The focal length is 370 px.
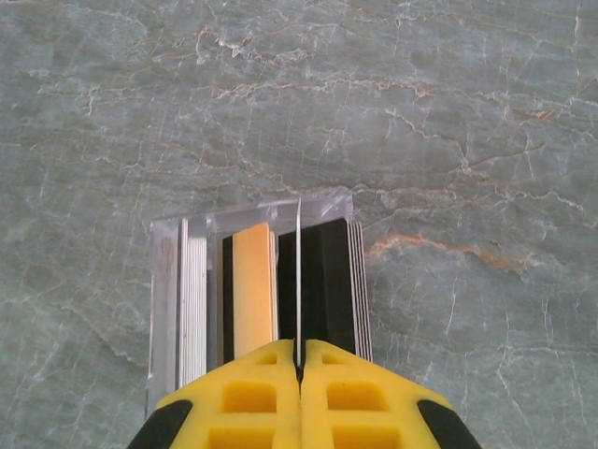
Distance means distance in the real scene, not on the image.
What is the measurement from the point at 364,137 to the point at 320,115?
31 mm

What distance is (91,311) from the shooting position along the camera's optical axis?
0.226 meters

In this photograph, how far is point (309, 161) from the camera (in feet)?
0.731

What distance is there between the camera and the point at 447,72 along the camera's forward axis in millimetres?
220

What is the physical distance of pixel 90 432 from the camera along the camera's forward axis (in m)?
0.211

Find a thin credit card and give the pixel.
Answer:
[298,271]

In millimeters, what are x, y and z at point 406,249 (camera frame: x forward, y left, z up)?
(204, -58, -15)

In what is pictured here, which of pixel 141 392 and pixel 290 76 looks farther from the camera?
pixel 290 76

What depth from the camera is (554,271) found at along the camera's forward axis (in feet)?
0.621

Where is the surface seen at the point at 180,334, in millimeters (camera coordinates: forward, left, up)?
(161, 54, -50)

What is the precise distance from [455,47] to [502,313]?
0.159 m

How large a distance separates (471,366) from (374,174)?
11.5cm

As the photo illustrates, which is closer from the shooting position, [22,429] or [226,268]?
[226,268]

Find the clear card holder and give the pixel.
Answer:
(163, 309)

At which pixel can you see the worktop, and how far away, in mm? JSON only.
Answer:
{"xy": [448, 112], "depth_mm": 215}

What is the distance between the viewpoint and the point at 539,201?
0.197m

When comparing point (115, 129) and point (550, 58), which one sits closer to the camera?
point (550, 58)

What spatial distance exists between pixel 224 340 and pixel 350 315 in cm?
7.3

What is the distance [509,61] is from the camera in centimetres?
21.6

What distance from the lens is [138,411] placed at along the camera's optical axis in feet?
0.669
